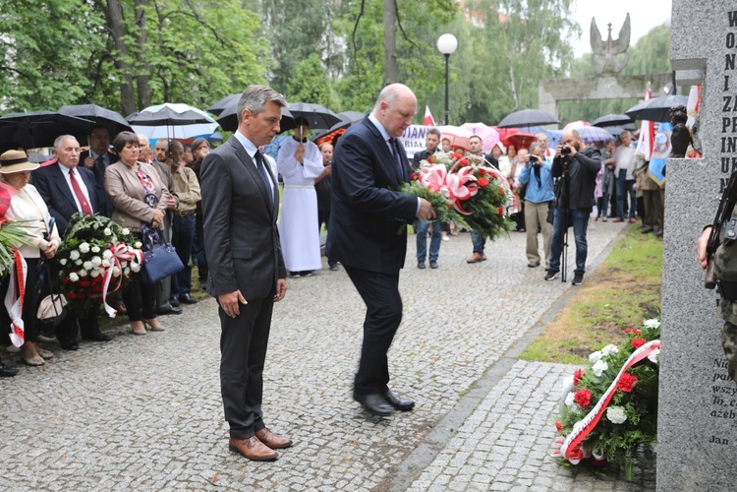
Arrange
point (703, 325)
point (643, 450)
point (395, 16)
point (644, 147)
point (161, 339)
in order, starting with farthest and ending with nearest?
point (395, 16) → point (644, 147) → point (161, 339) → point (643, 450) → point (703, 325)

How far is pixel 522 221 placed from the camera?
17.0 metres

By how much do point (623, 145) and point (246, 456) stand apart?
1605cm

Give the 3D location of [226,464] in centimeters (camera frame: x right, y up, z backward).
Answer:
(-87, -135, -435)

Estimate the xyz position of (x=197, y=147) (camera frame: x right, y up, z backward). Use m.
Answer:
(-2.54, 1.46, -10.47)

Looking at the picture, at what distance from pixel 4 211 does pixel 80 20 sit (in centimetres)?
1041

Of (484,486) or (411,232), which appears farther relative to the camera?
(411,232)

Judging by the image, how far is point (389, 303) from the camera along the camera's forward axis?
5031 mm

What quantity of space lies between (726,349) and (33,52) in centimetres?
1461

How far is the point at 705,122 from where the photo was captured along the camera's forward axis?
136 inches

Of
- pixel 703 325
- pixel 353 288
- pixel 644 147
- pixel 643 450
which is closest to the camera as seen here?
pixel 703 325

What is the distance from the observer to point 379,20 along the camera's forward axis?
91.2 feet

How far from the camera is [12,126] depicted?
783 centimetres

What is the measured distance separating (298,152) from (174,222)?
2.63m

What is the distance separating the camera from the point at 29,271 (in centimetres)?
671

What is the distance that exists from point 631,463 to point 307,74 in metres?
38.5

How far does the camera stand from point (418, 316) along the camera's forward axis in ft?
27.9

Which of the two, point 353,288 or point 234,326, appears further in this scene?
point 353,288

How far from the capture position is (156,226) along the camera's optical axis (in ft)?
26.7

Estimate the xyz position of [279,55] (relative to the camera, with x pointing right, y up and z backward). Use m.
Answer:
(-5.59, 11.95, -44.41)

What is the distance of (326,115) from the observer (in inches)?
465

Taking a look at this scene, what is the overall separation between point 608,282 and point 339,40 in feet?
134
